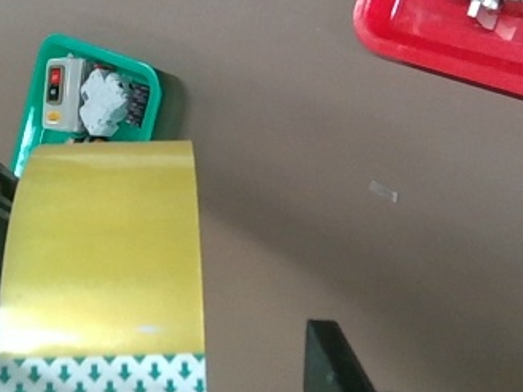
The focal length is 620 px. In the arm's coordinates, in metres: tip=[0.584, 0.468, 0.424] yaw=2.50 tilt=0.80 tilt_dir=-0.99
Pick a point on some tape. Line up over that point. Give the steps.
Tape: pixel (104, 265)
Spot straight below the gripper: (167, 323)
Gap right in the image ~ -0.018 m
Gap up in the image ~ 0.015 m
Image right, in the arm's axes = (cos(yaw), sin(yaw)) = (cos(2.50), sin(2.50)) = (-0.801, 0.598)
Image up, in the arm's axes = (-sin(yaw), cos(yaw)) = (-0.598, -0.801)
Move = gap right * image right + gap up * image up = -0.018 * (-0.801, 0.598) + 0.015 * (-0.598, -0.801) = (0.005, -0.023) m
Target = tip + move = (0.584, 0.468) + (0.005, -0.023) = (0.589, 0.445) m
Length of the move = sqrt(0.005**2 + (-0.023)**2) = 0.024 m
Lined up already (within 0.02 m)? 0.024 >= 0.02, so no
